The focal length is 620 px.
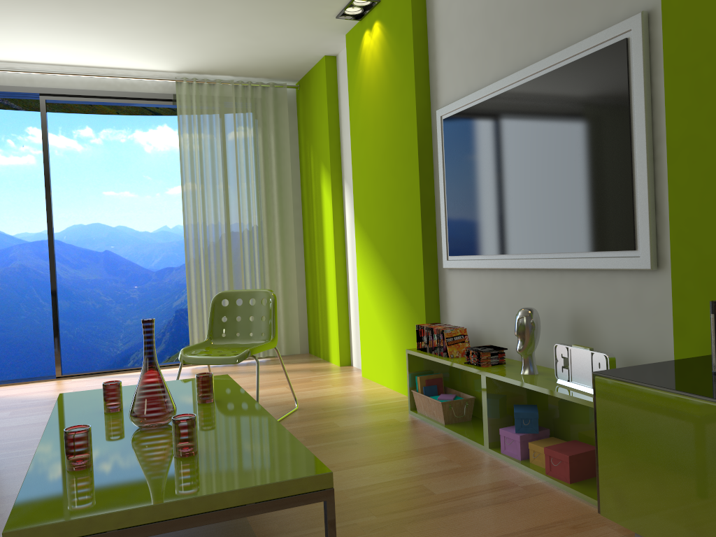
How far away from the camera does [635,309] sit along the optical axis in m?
2.38

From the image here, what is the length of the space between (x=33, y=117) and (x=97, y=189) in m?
1.55

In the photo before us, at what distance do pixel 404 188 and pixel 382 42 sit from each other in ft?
3.39

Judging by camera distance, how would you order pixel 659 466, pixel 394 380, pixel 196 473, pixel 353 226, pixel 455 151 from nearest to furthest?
pixel 659 466, pixel 196 473, pixel 455 151, pixel 394 380, pixel 353 226

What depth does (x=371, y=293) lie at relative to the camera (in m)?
4.55

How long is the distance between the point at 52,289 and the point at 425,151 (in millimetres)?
3495

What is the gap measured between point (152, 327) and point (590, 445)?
1785 millimetres

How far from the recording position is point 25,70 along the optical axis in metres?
5.06

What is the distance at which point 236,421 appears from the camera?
2.31m

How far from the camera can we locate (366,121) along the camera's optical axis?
4.47 m

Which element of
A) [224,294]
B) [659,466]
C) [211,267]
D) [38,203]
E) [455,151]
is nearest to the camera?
[659,466]

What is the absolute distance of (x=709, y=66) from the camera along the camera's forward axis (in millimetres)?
1930

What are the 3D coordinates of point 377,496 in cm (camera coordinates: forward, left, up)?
(242, -7, -89)

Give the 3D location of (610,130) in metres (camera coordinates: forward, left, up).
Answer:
(2.41, -0.98, 0.54)

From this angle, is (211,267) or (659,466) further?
(211,267)

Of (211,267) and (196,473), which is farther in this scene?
(211,267)

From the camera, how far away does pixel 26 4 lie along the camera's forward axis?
3943mm

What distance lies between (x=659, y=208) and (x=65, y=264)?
35.0ft

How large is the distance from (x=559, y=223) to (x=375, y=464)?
134cm

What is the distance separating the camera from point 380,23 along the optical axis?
4.16 metres

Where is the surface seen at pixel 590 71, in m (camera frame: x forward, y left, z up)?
(2.49, -0.94, 0.79)

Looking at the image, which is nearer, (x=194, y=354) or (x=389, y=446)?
(x=389, y=446)

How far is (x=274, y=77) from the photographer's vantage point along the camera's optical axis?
5.78 metres
